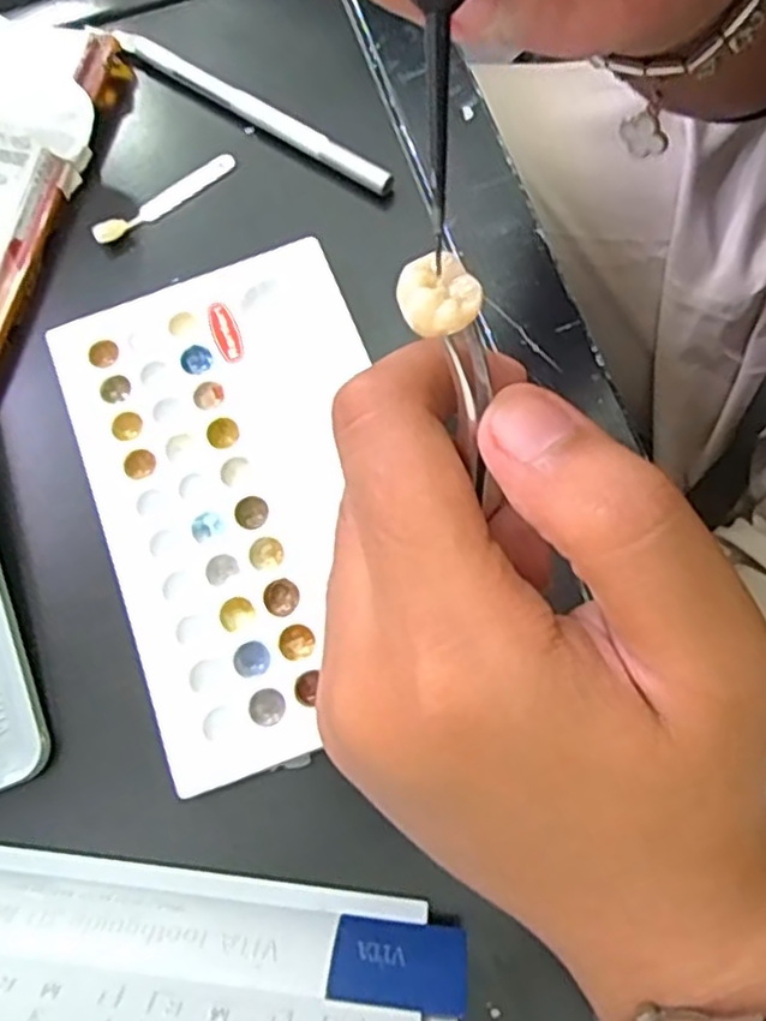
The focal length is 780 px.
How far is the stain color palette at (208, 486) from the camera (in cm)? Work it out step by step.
Opposite edges: (178, 281), (313, 752)
True size ≈ 14.6 cm
Size in pixels = √((313 − 178)² + (752 − 281)²) = 490 px
Depth = focal length × true size ÷ size in pixels = 780 × 14.6 ÷ 490 = 23.2 cm
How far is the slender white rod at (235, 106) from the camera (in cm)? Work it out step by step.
Opposite edges: (112, 31), (392, 189)
True size ≈ 11.7 cm
Size in pixels = √((392 − 112)² + (189 − 31)²) = 322 px
Depth = focal length × true size ÷ size in pixels = 780 × 11.7 ÷ 322 = 28.3 cm
